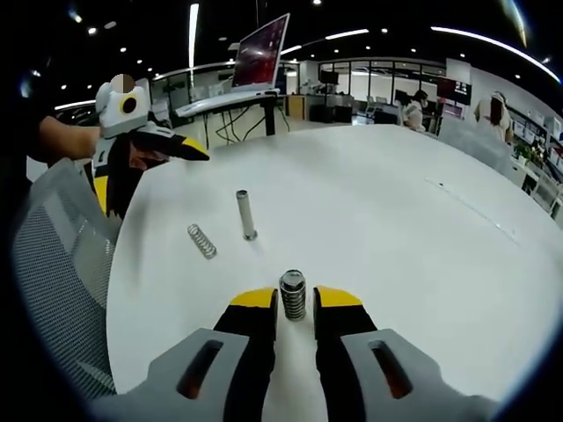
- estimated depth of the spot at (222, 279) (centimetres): 16.1
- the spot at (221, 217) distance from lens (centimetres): 24.0
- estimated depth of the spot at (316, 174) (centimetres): 33.4
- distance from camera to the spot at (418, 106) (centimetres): 165.9
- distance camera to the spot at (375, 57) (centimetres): 390.0
